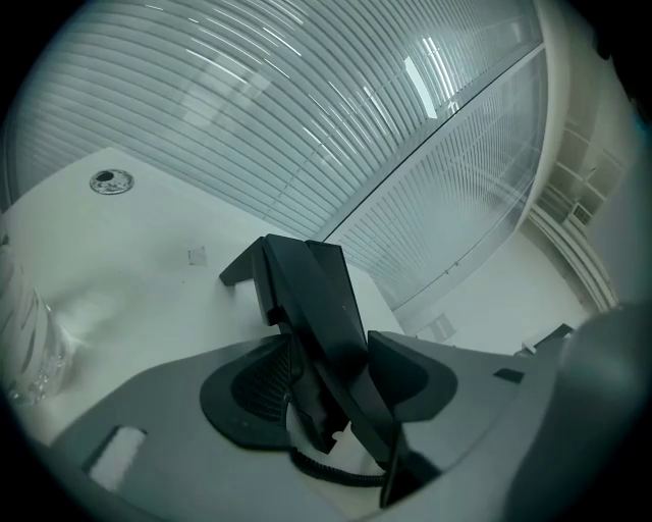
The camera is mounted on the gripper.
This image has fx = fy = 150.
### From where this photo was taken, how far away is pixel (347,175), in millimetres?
It's 341 millimetres away.

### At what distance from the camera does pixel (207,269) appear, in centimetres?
The depth is 15.0 centimetres.

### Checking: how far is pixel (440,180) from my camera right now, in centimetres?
Roughly 42.4 centimetres from the viewpoint.

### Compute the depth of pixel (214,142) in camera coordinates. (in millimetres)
Pixel (214,142) sits about 199 millimetres away.

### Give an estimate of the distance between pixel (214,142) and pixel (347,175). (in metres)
Best guess: 0.290 metres.

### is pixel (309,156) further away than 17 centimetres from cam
Yep

